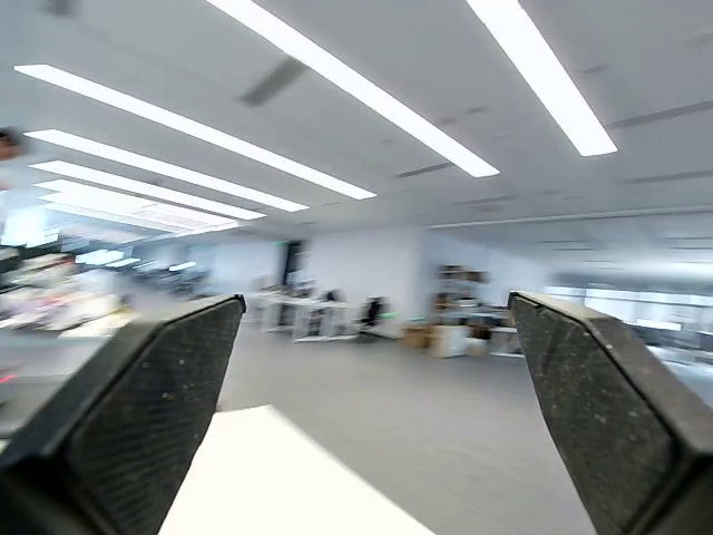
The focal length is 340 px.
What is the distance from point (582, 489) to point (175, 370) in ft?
0.28

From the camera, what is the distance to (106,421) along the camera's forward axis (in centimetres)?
5.3

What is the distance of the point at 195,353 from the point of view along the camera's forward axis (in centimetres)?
7.4

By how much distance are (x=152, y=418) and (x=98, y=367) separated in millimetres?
13

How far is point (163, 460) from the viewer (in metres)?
0.07

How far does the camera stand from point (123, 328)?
66 mm

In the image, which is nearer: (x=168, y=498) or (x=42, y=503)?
(x=42, y=503)

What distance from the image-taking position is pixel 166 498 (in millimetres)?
67

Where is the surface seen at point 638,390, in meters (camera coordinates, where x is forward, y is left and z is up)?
(0.055, -0.044, -0.018)

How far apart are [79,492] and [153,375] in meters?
0.02

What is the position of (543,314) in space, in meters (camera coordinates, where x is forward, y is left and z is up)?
(0.081, -0.042, -0.007)

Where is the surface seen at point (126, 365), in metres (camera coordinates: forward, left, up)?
(0.058, 0.042, -0.014)

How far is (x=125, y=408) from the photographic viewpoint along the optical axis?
0.06 meters

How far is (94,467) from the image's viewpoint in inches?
2.03

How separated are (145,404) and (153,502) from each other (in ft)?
0.07

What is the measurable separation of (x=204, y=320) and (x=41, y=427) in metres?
0.03

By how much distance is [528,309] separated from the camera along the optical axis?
0.285 ft

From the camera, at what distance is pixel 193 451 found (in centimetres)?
7.6
